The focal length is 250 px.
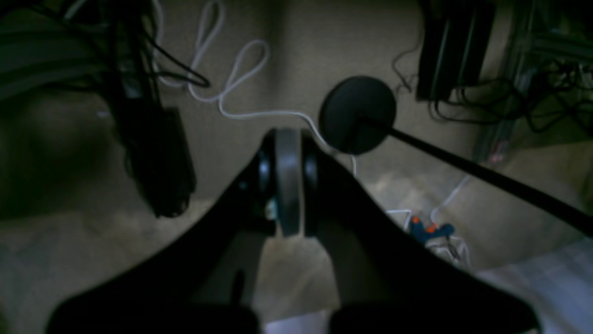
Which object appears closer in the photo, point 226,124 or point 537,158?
point 226,124

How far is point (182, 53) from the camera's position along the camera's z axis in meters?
0.320

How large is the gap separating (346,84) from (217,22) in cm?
19.8

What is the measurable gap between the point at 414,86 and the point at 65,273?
636 mm

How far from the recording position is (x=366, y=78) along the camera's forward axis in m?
0.397

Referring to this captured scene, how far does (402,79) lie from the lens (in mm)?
425

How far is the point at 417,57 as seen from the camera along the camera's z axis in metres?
0.417

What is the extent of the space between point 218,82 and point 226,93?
17mm

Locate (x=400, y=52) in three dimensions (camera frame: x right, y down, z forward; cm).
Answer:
(16.5, -18.3, 40.5)

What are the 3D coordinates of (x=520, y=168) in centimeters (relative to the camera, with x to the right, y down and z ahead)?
(54.5, 0.2, 61.5)

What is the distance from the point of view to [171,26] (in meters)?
0.306

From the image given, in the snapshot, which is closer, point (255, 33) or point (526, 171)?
point (255, 33)

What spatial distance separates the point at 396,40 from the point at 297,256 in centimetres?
41.1

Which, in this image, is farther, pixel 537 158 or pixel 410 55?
pixel 537 158

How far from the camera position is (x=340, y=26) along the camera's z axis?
0.363 metres

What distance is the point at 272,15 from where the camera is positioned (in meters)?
0.333

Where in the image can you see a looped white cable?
[231, 78]

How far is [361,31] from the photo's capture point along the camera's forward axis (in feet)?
1.225
